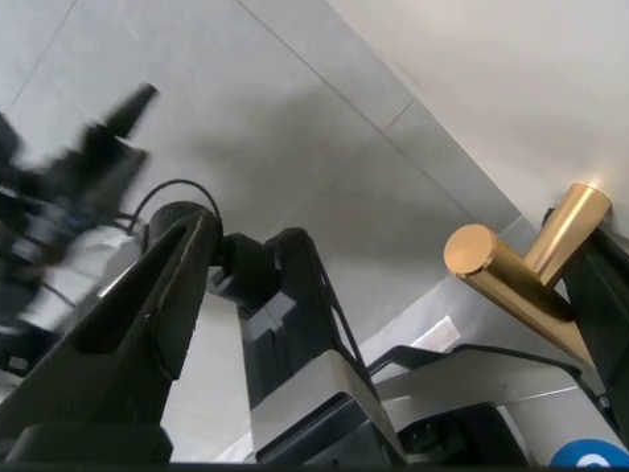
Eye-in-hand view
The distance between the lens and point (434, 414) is 0.58 meters.
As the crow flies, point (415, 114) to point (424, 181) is 0.13 meters.
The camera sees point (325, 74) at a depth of 0.58 meters.
